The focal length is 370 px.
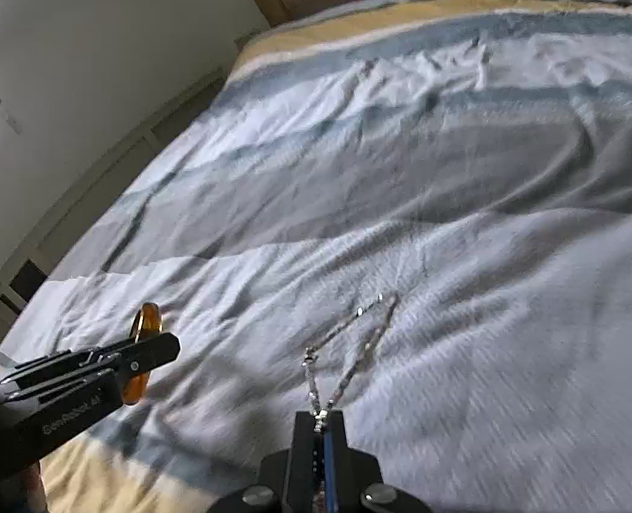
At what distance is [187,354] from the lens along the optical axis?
0.268 metres

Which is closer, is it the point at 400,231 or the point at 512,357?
the point at 512,357

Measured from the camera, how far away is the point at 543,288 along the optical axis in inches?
6.93

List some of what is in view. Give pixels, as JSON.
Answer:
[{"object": "silver chain necklace", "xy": [360, 334]}]

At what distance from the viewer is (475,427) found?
141mm

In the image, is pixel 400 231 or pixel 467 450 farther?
pixel 400 231

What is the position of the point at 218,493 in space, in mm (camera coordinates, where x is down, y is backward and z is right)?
(128, -169, -55)

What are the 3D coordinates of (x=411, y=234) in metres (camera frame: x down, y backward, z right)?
(-0.017, -0.252, 0.066)

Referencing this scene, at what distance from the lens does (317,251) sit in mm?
286

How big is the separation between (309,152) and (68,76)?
143.2 cm

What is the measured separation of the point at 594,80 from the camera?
1.073 feet

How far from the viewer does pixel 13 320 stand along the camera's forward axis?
1027 mm

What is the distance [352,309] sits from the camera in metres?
0.225

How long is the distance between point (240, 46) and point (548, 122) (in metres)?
1.925

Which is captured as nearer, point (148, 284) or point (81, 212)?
point (148, 284)

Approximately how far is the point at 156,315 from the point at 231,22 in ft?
6.523

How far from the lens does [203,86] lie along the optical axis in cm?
184.0

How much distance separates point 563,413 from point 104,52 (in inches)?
74.61
